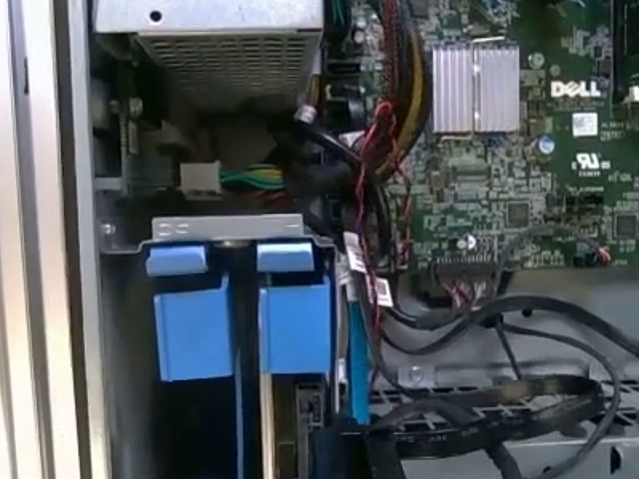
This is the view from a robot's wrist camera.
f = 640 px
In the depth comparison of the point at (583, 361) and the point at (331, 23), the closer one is the point at (331, 23).
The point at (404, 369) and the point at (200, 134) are 16.3 centimetres apart.
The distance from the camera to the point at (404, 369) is 34.0 centimetres.
